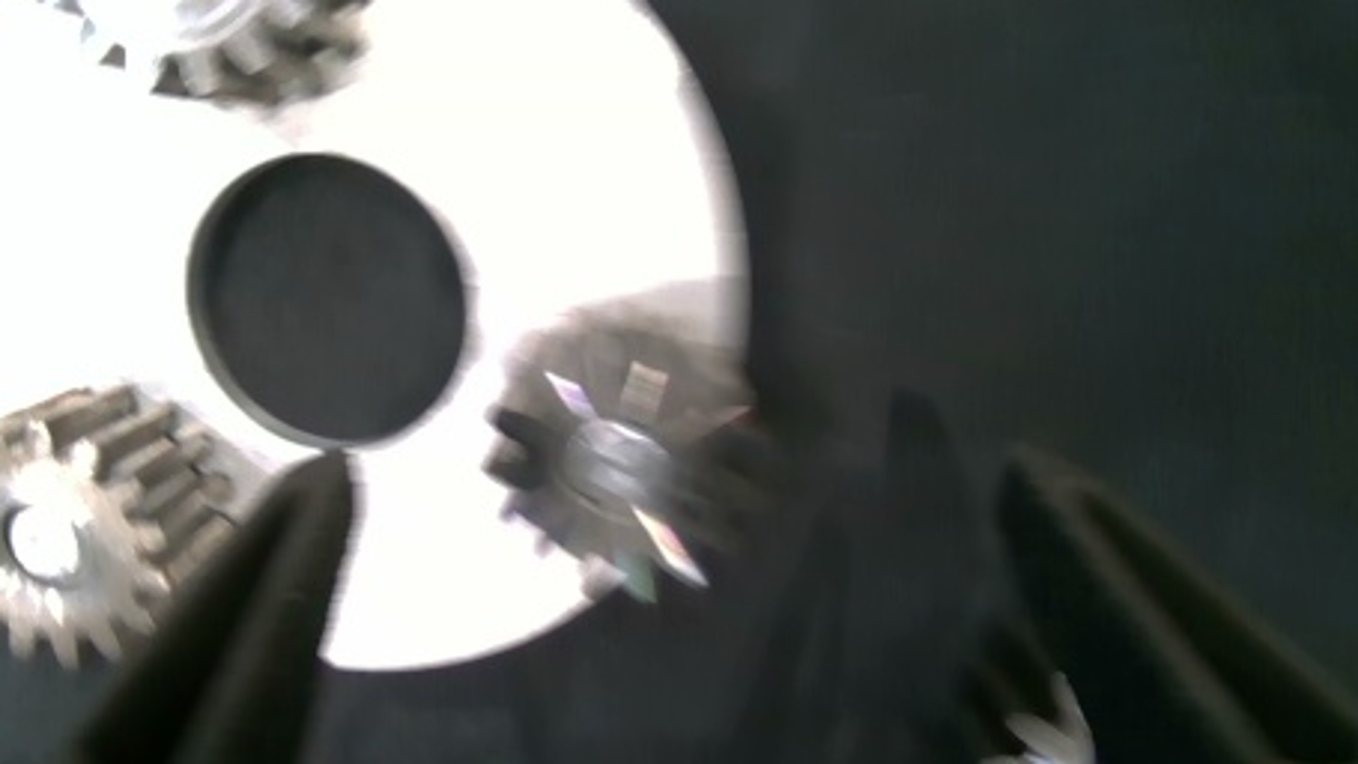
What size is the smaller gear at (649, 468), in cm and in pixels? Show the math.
Physical size: about 4.1 cm
Endpoints: (508, 391), (733, 515)
Size in pixels = sqrt((733 - 508)^2 + (515 - 391)^2) = 257 px
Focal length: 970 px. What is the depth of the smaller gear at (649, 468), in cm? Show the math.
Depth = focal length * physical size / size in pixels = 970 * 4.1 / 257 = 15.5 cm
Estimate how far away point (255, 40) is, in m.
0.142
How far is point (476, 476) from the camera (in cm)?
17.1
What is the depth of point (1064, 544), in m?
0.107
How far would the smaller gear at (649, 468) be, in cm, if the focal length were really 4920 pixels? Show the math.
Depth = focal length * physical size / size in pixels = 4920 * 4.1 / 257 = 78.5 cm
